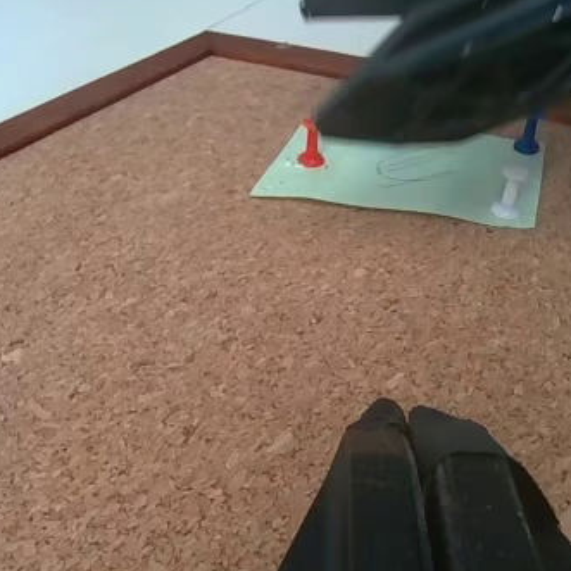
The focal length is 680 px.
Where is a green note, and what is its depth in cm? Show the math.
Location: (445, 178)
Edges: (279, 154), (538, 186)
Apparent span = sqrt((538 - 279)^2 + (186 - 154)^2) = 261 px
Actual span ≈ 7.4 cm
Depth = focal length * actual span / apparent span = 680 * 7.4 / 261 = 19.3 cm
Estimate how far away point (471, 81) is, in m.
0.136
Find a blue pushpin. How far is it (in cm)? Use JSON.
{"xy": [527, 144], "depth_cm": 19.4}
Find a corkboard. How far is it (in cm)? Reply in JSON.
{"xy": [85, 368], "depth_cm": 13.3}
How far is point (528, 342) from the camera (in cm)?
13.5
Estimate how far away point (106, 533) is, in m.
0.105
